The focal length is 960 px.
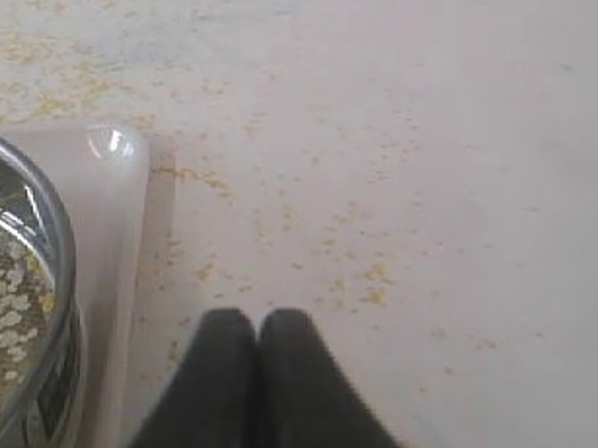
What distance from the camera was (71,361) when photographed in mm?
294

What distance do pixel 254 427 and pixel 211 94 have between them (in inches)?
13.50

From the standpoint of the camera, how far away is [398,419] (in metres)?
0.30

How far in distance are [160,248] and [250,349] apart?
0.26m

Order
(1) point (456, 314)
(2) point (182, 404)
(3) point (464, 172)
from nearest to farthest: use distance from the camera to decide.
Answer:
(2) point (182, 404) < (1) point (456, 314) < (3) point (464, 172)

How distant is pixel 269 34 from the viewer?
1.510 ft

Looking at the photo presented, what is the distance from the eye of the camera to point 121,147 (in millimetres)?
397

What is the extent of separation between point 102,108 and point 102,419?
172mm

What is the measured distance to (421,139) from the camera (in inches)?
15.41

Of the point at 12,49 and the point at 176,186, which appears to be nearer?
the point at 176,186

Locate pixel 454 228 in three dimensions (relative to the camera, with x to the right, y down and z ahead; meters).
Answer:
(0.056, 0.001, 0.354)

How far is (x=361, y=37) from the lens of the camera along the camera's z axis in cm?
45.0

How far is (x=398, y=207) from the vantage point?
0.36 metres

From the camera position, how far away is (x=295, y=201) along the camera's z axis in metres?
0.37

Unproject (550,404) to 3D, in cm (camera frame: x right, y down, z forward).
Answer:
(7.4, 5.3, 29.8)

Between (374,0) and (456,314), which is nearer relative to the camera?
(456,314)

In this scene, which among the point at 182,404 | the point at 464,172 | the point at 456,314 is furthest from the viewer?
the point at 464,172

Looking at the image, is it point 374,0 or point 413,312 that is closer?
point 413,312

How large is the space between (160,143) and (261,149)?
1.77 inches

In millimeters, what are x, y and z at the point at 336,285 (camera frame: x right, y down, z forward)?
(13, 21, 339)

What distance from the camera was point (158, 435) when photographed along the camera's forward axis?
0.292ft

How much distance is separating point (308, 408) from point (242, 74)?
13.97 inches

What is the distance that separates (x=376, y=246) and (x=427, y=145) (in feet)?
0.20
